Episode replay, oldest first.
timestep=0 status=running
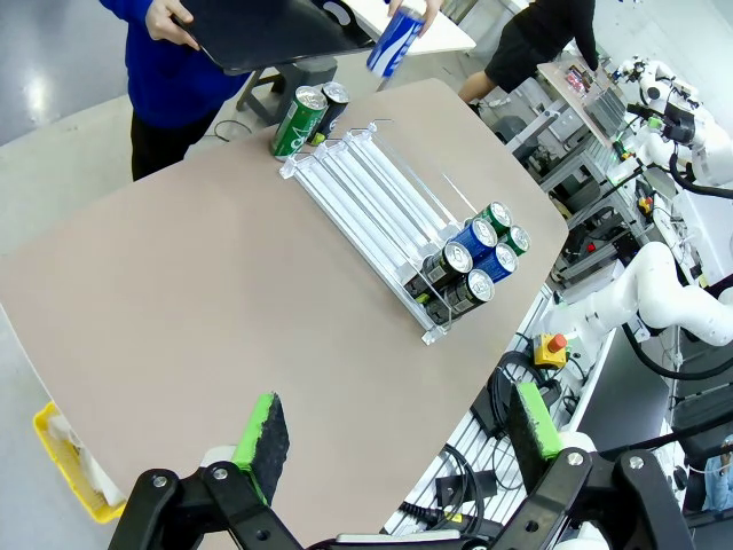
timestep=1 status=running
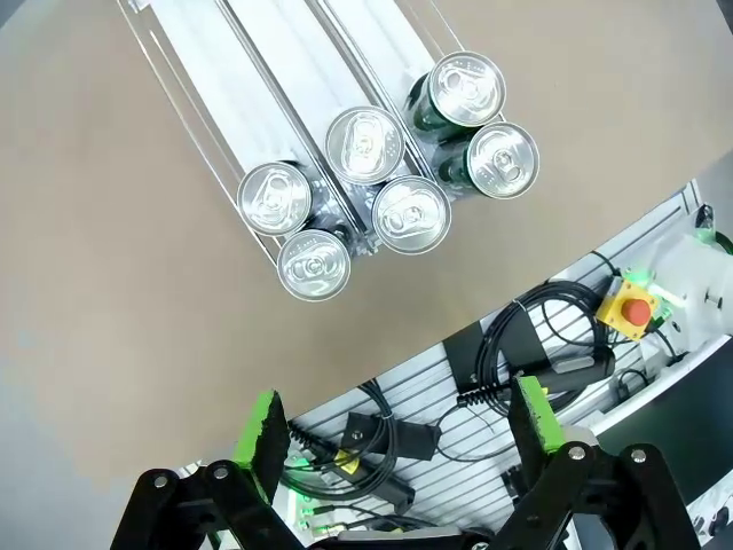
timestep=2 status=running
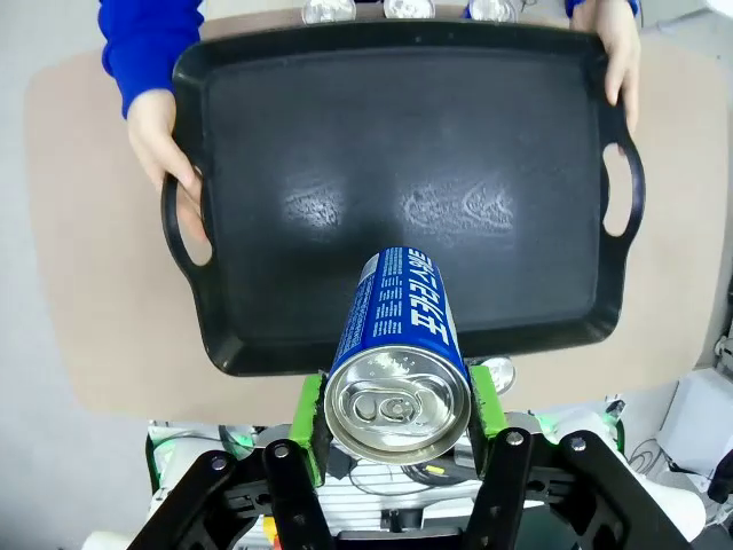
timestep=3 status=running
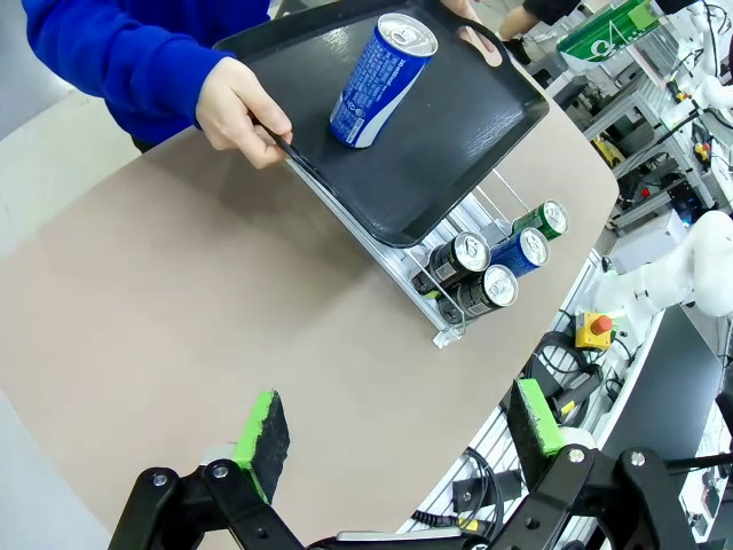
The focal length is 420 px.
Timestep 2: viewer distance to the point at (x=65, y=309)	55.6 cm
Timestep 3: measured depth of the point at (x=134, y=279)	44.8 cm
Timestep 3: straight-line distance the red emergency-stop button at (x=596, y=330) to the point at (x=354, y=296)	57.4 cm
